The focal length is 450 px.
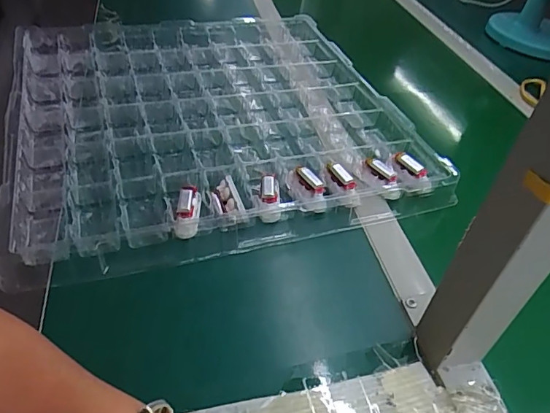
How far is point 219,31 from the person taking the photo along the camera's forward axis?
75.5cm

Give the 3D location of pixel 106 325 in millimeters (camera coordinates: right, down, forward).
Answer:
(-135, 96, 363)

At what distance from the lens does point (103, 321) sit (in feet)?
1.198

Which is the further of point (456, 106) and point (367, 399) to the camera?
point (456, 106)

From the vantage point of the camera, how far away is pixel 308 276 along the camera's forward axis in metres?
0.419

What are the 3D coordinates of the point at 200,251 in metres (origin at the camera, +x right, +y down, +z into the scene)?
(-0.069, 0.042, 0.419)

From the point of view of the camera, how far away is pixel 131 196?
46.9 cm

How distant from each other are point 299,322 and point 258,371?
0.184 ft

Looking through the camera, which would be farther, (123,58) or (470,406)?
(123,58)

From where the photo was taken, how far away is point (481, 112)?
1.092 meters

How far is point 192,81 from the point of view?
64.2 centimetres

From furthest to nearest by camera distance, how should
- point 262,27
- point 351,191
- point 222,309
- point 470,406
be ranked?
point 262,27
point 351,191
point 222,309
point 470,406

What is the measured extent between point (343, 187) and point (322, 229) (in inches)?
2.22

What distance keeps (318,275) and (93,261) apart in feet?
0.670

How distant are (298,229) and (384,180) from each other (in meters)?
0.120

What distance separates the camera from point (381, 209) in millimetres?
487

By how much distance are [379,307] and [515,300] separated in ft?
0.385

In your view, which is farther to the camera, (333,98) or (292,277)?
(333,98)

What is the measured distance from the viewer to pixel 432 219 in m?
0.509

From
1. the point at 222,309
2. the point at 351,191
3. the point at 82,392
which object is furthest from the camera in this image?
the point at 351,191

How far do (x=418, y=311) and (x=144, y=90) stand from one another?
446 mm

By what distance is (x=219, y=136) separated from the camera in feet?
1.802

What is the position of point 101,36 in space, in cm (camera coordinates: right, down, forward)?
(-26.7, -26.1, 69.7)
